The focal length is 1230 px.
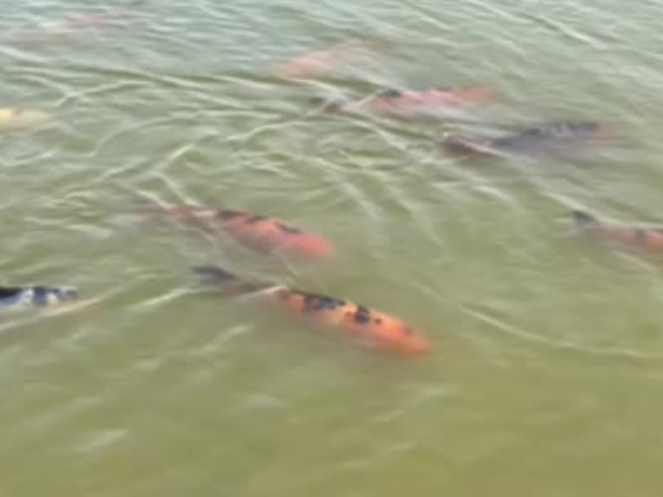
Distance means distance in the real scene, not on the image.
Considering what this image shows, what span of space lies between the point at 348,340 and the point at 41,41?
25.2 feet

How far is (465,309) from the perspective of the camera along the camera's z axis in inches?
408

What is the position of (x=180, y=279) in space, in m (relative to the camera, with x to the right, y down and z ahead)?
(-1.30, 0.26, 10.65)

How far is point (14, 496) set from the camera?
8.29 metres

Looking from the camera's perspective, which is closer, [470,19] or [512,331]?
[512,331]

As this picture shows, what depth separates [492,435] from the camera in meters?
8.92

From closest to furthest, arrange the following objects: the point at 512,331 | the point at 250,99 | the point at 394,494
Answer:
the point at 394,494
the point at 512,331
the point at 250,99

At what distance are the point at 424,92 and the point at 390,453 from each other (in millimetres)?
6548

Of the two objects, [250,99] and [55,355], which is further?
[250,99]

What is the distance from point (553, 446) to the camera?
880 centimetres

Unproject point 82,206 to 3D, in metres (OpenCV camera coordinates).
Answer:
(-2.36, -0.40, 11.80)

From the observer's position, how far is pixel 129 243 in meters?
11.2

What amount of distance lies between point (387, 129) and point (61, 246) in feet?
13.2

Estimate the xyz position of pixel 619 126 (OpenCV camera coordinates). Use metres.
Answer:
(3.26, -1.39, 13.77)

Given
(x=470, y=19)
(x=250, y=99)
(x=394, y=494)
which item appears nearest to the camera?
(x=394, y=494)

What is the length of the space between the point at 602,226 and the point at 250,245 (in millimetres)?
3343

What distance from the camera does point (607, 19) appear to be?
54.6 feet

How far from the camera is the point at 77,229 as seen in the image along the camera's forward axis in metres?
11.4

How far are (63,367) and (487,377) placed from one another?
327 centimetres

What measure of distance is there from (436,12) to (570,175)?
5091mm

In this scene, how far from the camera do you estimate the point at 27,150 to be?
12.8 m

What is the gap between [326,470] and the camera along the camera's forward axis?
855 centimetres

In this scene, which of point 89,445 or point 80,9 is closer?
point 89,445
